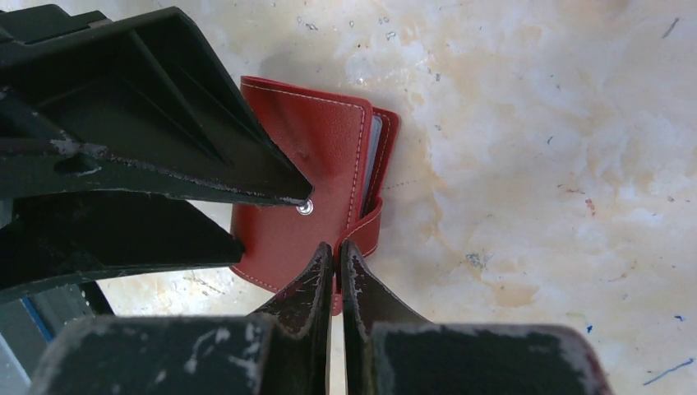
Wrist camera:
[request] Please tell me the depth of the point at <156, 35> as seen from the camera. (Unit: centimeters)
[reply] Around 11.4 cm.
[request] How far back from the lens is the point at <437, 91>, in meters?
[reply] 0.161 m or so.
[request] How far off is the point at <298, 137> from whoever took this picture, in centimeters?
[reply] 15.9 cm from the camera.
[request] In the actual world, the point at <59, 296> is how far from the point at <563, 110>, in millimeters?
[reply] They're about 366 mm apart.
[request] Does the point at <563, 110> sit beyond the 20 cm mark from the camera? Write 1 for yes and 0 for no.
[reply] 0
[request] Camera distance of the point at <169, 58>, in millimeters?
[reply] Maybe 121 mm.
